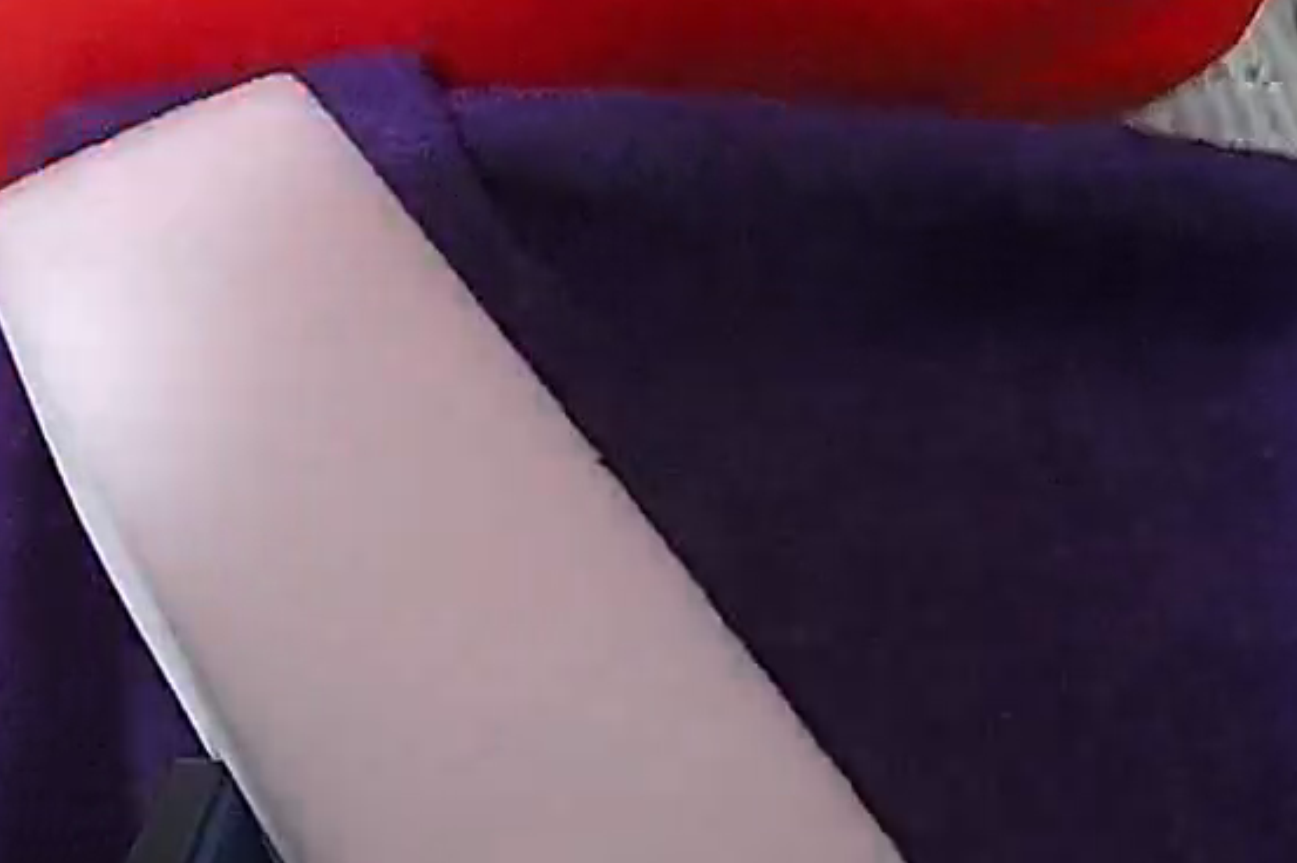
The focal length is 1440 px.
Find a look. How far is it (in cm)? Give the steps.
Position in the image: (413, 610)
Edge pixels: (203, 739), (607, 470)
Apparent size = √((607 − 203)² + (739 − 470)²) = 485 px
True size ≈ 3.1 cm
Depth = focal length × true size / apparent size = 1440 × 3.1 / 485 = 9.2 cm
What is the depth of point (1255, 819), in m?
0.177
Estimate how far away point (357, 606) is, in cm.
8.8
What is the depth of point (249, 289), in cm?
9.7
